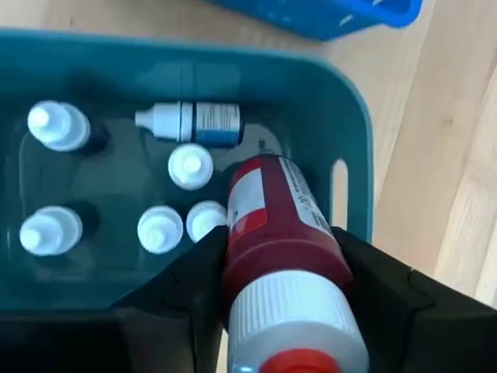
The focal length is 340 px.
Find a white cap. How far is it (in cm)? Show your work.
Position in the image: (159, 224)
Edge pixels: (159, 206), (159, 253)
Apparent span = 253 - 206 = 47 px
True span: about 1.8 cm
Distance from the camera = focal length * true span / apparent span = 340 * 1.8 / 47 = 13.0 cm
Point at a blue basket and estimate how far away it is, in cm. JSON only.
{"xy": [320, 20], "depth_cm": 14.5}
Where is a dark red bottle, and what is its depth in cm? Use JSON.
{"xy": [282, 239], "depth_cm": 7.7}
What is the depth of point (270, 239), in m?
0.078
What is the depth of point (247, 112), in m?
0.162
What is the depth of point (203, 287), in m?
0.068
